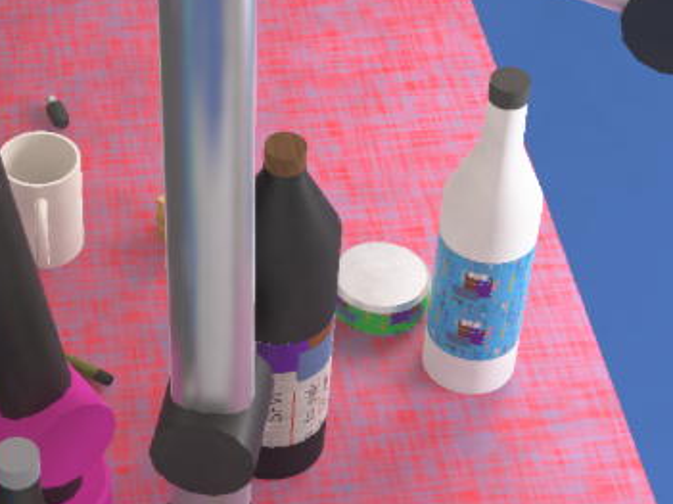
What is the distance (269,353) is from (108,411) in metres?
0.127

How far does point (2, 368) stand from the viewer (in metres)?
1.408

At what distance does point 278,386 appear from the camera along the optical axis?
1.534 meters

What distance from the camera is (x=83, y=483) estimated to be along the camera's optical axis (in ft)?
5.088

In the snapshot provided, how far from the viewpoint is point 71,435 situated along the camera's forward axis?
1.469m

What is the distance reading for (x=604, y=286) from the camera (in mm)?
2967

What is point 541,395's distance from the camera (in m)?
1.693

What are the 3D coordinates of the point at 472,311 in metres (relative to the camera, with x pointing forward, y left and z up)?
(1.623, -0.106, -0.047)

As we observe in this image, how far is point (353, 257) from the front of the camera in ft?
5.727

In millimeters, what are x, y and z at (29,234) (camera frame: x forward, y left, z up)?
(1735, 262, 15)

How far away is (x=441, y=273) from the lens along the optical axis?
1.620 m

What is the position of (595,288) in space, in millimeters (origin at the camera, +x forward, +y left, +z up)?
(2963, -368, -52)

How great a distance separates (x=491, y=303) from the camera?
161.6 cm
